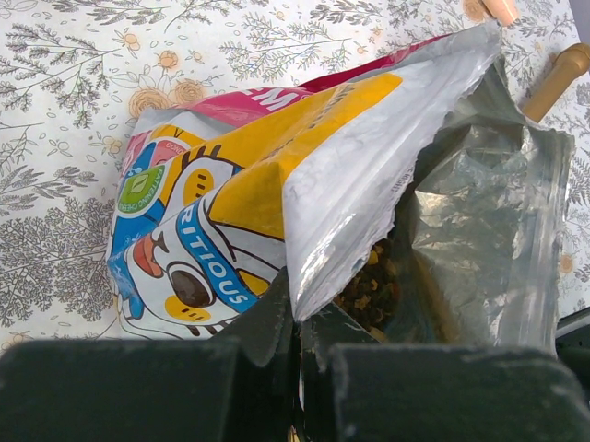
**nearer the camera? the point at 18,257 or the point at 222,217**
The point at 222,217.

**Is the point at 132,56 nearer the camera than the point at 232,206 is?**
No.

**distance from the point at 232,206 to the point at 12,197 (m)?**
0.294 metres.

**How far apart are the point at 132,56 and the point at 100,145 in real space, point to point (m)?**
0.097 metres.

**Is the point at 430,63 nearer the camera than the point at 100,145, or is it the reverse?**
The point at 430,63.

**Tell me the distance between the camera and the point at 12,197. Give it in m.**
0.333 metres.

